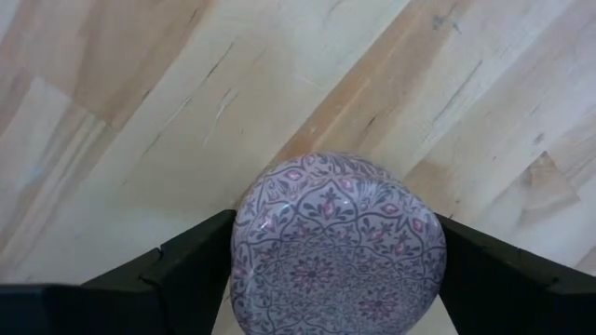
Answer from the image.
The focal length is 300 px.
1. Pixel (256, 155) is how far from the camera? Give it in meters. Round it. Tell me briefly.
Pixel (256, 155) is at a depth of 0.10 meters.
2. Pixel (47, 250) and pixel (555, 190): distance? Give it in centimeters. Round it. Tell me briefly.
Taking depth into account, pixel (47, 250) and pixel (555, 190) are 20 centimeters apart.
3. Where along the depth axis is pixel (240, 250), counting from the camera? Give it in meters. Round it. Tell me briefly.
The z-distance from the camera to pixel (240, 250) is 0.08 meters.
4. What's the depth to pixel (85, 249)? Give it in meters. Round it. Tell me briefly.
Pixel (85, 249) lies at roughly 0.10 meters from the camera.
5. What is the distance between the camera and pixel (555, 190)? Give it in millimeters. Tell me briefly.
Seen from the camera, pixel (555, 190) lies at a depth of 134 millimeters.
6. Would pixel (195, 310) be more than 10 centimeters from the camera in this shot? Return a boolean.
false
